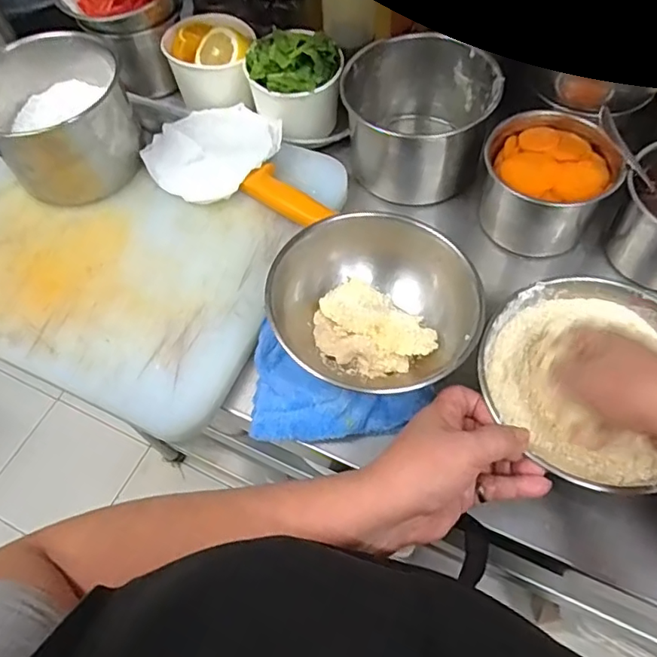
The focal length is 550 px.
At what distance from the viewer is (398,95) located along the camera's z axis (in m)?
0.599

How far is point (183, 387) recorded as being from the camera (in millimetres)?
472

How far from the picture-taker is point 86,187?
56.0 cm

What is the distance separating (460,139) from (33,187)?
438 mm

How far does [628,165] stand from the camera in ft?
1.594

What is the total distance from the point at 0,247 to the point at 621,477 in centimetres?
60.7

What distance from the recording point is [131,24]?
643mm

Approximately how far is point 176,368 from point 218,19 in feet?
1.379

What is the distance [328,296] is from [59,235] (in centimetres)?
30.3

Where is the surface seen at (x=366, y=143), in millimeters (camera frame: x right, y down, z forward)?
(40, -194, 578)

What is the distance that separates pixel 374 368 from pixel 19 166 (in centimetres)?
40.3

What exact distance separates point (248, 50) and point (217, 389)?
376mm

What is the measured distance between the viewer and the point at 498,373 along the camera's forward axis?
43.3 cm

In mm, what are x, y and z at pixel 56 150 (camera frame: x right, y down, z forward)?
(-254, -166, 515)

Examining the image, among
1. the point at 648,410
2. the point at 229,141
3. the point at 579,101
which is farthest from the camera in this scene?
the point at 229,141

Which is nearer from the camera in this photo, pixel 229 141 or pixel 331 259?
pixel 331 259

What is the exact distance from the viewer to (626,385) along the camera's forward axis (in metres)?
0.332

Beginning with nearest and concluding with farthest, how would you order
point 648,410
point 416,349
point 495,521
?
point 648,410 → point 495,521 → point 416,349

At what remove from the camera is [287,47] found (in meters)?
0.567

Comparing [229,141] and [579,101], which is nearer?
[579,101]

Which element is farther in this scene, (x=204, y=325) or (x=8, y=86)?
(x=8, y=86)

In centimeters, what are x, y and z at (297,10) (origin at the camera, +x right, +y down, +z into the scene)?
(-4.0, -40.3, 70.1)

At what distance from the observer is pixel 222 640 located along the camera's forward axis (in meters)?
0.178
